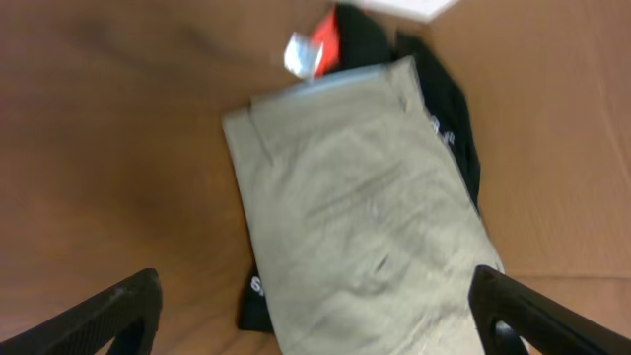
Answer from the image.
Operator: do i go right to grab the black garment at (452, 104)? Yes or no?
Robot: yes
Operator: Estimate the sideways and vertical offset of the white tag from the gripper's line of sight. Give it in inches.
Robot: right by 0.2in and up by 2.0in
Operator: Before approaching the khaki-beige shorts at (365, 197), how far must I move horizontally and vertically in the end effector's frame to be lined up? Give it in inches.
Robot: right by 1.9in and down by 3.0in
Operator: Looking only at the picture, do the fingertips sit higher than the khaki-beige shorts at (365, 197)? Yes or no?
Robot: no
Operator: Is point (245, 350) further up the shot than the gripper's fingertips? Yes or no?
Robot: no
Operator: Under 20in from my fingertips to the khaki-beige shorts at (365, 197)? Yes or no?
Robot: yes
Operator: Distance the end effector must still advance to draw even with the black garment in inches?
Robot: 13.9in
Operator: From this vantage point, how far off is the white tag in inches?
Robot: 13.5in
